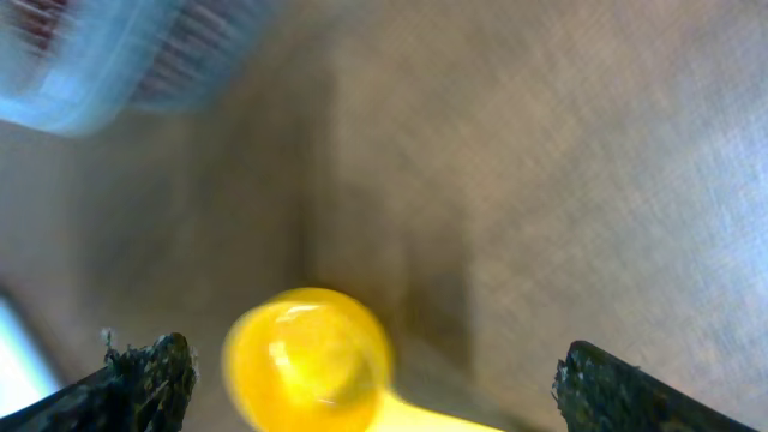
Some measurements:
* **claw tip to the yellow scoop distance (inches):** 3.7
